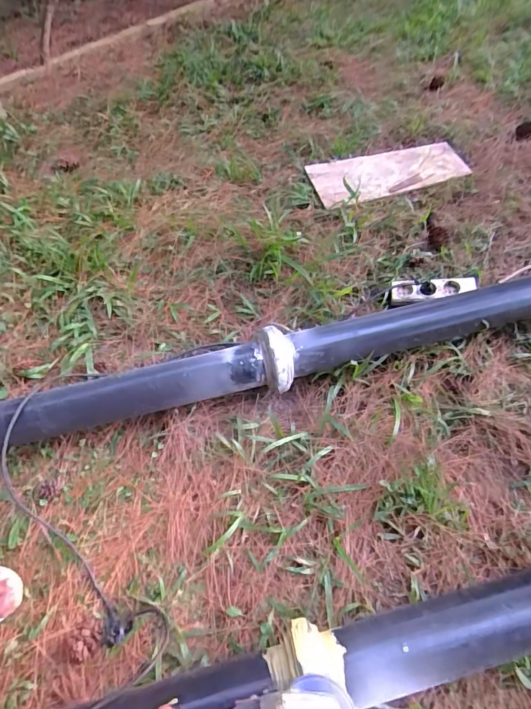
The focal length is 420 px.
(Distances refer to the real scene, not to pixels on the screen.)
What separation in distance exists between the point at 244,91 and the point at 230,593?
1.709 m

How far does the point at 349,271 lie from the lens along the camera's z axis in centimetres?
105.4

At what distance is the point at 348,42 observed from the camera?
6.048ft

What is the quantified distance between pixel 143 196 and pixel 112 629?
109.9 cm

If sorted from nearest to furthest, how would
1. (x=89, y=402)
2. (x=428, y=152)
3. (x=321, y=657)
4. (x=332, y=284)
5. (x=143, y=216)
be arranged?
(x=321, y=657) → (x=89, y=402) → (x=332, y=284) → (x=143, y=216) → (x=428, y=152)

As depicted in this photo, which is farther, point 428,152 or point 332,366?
point 428,152

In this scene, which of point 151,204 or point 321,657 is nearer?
point 321,657

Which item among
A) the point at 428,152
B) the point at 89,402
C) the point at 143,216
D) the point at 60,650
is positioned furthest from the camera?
the point at 428,152

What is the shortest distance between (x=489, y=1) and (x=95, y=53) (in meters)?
1.880

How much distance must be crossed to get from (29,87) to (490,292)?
2110mm

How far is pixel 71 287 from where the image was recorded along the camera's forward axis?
102.6cm

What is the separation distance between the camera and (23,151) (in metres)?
1.462

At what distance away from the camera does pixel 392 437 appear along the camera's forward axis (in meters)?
0.762

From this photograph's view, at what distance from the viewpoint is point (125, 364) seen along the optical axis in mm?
926

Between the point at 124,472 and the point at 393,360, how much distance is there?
0.583 m

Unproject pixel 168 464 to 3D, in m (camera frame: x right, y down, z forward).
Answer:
(-0.187, 0.212, 0.800)

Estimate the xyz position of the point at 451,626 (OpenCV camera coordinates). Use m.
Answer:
(0.239, 0.350, 0.536)

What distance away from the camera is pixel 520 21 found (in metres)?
1.785

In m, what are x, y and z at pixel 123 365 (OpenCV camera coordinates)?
(-0.315, 0.025, 0.924)

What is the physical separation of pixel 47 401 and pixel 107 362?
0.593ft

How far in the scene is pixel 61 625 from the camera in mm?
654

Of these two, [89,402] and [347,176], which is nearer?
[89,402]

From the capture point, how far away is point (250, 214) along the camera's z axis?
1192mm
